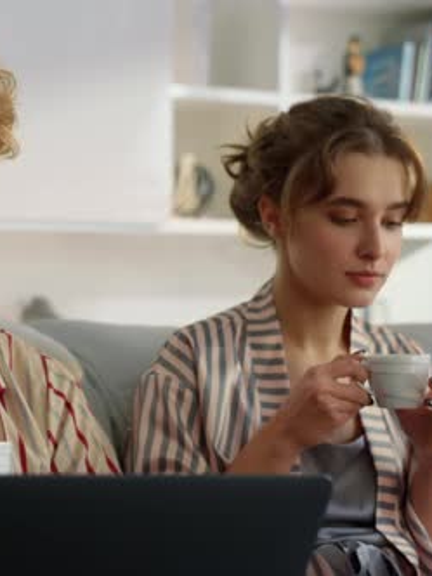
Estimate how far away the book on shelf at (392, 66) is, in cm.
376.6
